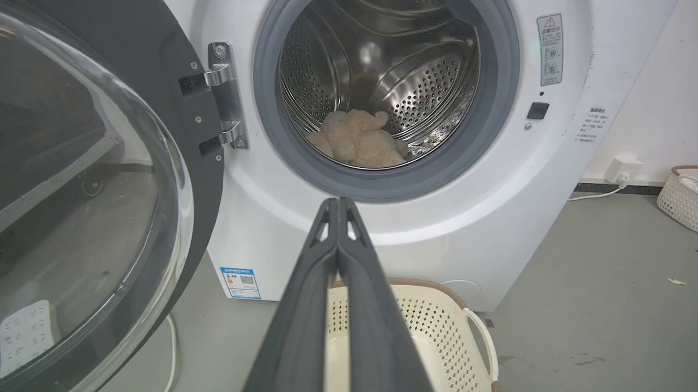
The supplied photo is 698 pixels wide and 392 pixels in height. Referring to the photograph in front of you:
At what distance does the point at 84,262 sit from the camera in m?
0.26

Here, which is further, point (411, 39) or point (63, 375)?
point (411, 39)

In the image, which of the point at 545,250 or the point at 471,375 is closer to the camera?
the point at 471,375

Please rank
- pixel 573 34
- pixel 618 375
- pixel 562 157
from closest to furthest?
1. pixel 573 34
2. pixel 562 157
3. pixel 618 375

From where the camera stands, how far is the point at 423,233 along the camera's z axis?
0.46m

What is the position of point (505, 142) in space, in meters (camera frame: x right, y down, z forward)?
(0.229, -0.066, 0.373)

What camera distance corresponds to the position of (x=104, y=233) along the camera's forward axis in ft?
0.86

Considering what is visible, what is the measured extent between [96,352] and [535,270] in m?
0.90

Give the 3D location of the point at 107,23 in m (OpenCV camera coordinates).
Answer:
(-0.189, -0.133, 0.203)

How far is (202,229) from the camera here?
1.153 ft

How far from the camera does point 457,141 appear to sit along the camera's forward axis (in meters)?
0.41

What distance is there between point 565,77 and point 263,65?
0.38 meters

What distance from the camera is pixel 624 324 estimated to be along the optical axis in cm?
58.8

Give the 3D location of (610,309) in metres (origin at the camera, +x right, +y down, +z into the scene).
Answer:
(0.662, 0.301, 0.621)

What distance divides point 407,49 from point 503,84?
0.40 metres

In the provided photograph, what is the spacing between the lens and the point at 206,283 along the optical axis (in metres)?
0.66

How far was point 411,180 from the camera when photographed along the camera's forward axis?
0.43m

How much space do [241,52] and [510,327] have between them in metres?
0.75

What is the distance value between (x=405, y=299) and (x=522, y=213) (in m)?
0.27

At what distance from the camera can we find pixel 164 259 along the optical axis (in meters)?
0.25

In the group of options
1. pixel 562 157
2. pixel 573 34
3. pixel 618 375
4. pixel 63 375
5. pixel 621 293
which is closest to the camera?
pixel 63 375

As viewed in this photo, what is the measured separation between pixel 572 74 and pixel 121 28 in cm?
47.5

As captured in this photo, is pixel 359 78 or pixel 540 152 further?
pixel 359 78
